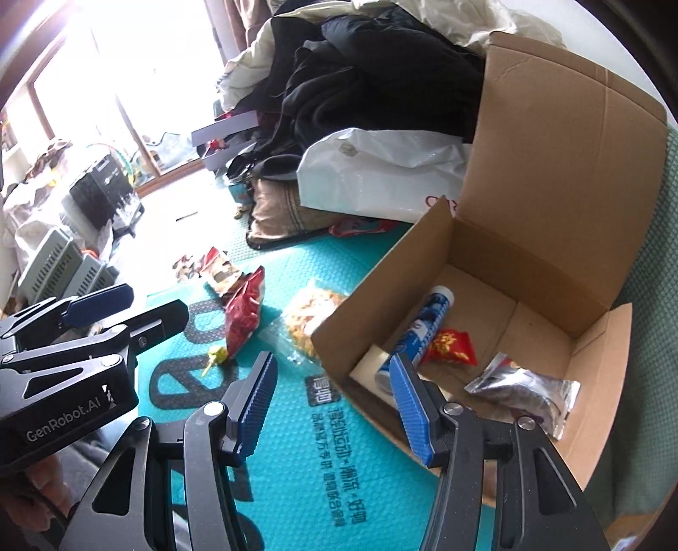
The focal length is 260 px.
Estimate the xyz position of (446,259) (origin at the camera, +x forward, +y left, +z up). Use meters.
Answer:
(0.340, -0.156, 0.042)

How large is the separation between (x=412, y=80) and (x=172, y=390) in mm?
538

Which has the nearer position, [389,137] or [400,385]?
[400,385]

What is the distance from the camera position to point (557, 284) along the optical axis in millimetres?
221

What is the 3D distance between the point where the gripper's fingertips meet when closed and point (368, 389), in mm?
132

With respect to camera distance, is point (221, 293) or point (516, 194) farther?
point (221, 293)

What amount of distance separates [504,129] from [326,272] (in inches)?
12.04

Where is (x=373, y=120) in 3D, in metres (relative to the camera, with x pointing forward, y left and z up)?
(0.325, -0.056, 0.249)

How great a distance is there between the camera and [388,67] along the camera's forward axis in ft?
0.776

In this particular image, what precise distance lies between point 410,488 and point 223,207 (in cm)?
64.9

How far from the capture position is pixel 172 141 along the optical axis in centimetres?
193.1

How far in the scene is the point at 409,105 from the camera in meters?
0.293

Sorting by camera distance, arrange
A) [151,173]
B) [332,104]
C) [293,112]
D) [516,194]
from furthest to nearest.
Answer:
[151,173], [293,112], [332,104], [516,194]

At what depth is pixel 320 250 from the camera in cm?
41.0

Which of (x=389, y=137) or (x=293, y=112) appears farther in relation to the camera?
(x=293, y=112)

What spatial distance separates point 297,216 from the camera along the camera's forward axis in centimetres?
42.2

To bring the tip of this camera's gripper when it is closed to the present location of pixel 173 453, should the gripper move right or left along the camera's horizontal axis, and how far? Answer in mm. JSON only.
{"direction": "left", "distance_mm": 52}

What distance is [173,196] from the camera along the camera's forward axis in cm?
162.1

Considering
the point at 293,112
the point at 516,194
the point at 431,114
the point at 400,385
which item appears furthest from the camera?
the point at 293,112

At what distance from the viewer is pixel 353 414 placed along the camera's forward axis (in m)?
0.265

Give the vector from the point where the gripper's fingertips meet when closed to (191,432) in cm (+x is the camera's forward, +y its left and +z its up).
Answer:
(-6.9, 4.3, -0.6)

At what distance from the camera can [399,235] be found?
0.397m

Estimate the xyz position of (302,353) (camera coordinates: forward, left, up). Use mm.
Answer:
(306, 39, -77)

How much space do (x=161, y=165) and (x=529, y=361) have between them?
2.965 m

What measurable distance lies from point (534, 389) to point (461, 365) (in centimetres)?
9.7

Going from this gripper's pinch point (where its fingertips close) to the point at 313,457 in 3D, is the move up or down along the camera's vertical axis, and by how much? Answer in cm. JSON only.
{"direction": "down", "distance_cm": 14.6}

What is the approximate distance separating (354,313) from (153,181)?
99.24 inches
